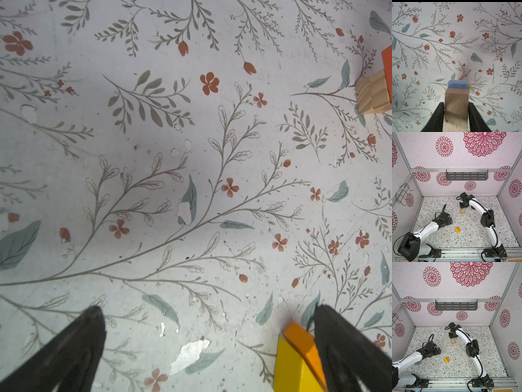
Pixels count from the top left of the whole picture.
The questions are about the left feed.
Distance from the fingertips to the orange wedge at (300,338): 120 millimeters.
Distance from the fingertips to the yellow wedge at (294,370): 119 millimeters.
